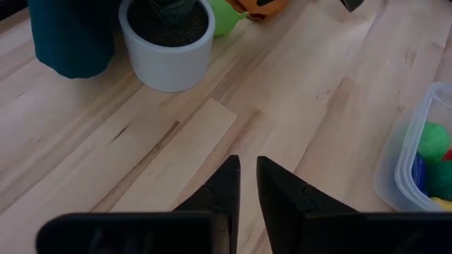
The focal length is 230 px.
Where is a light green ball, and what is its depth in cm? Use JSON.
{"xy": [435, 137], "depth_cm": 26.9}
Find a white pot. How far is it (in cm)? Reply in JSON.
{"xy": [170, 68], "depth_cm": 23.3}
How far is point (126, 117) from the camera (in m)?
0.255
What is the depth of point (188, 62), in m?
0.235
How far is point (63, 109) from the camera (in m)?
0.244
